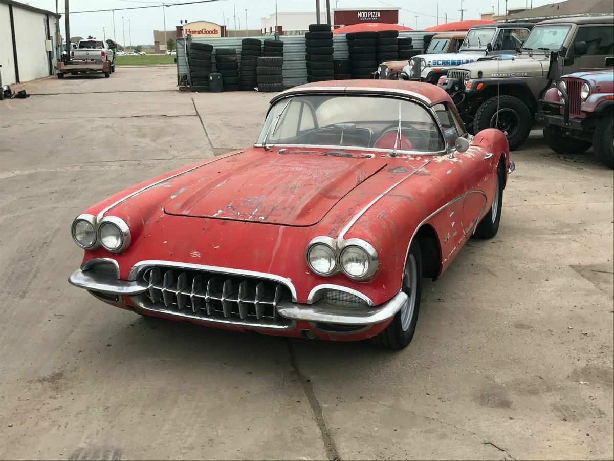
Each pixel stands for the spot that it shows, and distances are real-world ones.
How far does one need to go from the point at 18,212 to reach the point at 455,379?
5.06m

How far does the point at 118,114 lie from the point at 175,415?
39.9 ft

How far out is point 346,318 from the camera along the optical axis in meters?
2.93

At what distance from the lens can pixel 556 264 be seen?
4.64 meters

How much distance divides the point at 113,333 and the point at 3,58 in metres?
20.8

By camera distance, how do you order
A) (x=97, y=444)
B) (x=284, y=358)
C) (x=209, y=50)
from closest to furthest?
(x=97, y=444), (x=284, y=358), (x=209, y=50)

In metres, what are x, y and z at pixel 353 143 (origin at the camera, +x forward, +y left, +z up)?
(4.43, -0.32, 0.61)

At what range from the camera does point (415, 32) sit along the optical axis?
905 inches

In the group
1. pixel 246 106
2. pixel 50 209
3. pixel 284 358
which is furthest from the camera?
pixel 246 106

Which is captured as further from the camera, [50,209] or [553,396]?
[50,209]

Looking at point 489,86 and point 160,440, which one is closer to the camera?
point 160,440

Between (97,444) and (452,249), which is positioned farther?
(452,249)

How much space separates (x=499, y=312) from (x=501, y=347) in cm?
50

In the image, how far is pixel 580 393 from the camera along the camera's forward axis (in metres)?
2.99

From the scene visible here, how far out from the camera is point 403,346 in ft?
11.4

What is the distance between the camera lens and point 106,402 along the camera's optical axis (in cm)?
300

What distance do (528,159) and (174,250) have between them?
22.4 feet

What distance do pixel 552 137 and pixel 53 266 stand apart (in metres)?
6.97

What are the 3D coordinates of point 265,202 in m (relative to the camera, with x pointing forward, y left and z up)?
(3.41, 0.22, 0.15)

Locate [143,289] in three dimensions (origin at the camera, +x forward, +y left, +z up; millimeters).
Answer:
(3240, 830, -297)

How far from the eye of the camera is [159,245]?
130 inches

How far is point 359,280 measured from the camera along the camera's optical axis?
2.98 meters

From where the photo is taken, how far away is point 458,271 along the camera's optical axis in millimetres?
4754
